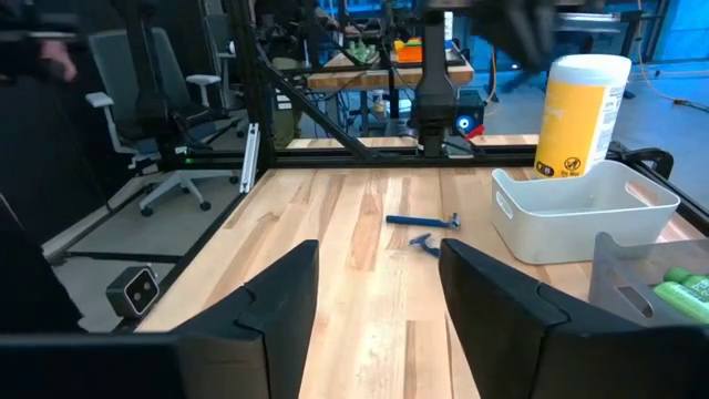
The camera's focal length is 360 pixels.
Query: The green tube @ (680, 298), left of the hand or right of it?
Result: right
Query: To get the green tube @ (680, 298) straight ahead of the gripper, up or down in its camera view?
Result: down
Query: How far must I push the gripper forward so the fingertips line up with the green tube @ (680, 298)? Use cm.
Result: 21.1 cm
